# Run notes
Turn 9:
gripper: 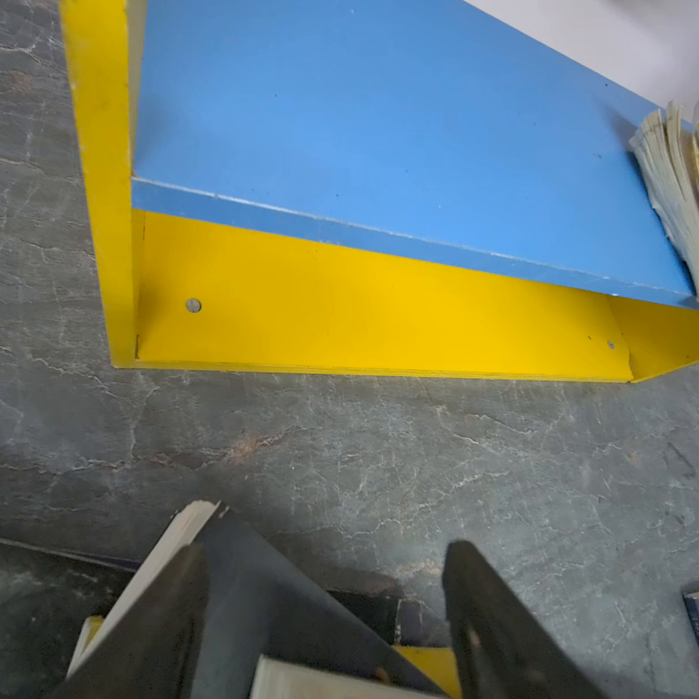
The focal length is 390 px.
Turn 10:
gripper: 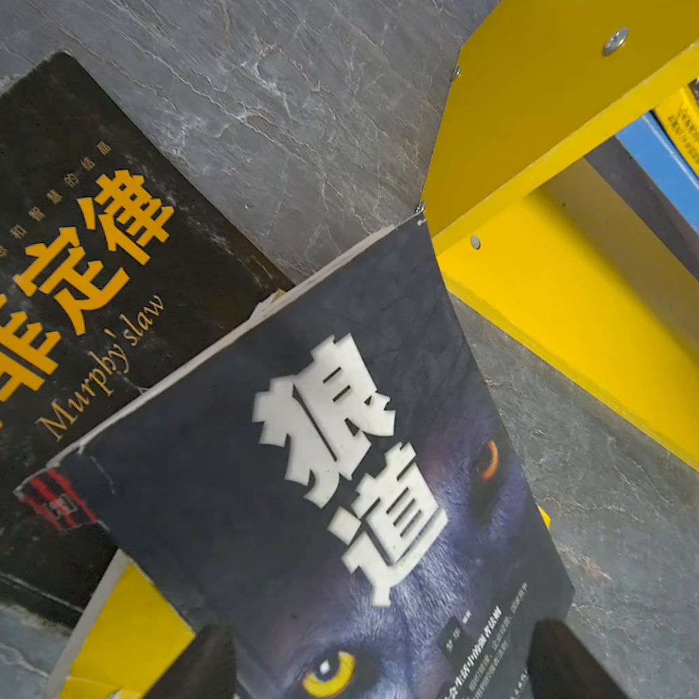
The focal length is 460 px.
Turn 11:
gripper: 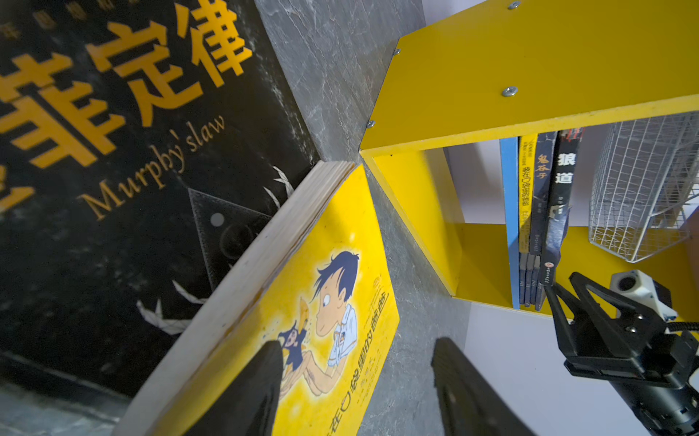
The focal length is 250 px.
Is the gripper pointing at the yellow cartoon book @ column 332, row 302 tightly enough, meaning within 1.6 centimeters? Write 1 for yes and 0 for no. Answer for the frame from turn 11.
0
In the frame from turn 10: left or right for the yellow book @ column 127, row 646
Left
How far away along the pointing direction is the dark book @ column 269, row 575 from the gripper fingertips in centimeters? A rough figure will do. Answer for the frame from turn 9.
3 centimeters
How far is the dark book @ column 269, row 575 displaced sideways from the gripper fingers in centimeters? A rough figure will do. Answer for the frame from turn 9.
2 centimeters to the left
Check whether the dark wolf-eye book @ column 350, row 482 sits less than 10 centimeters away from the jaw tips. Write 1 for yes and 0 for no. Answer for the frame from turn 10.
1
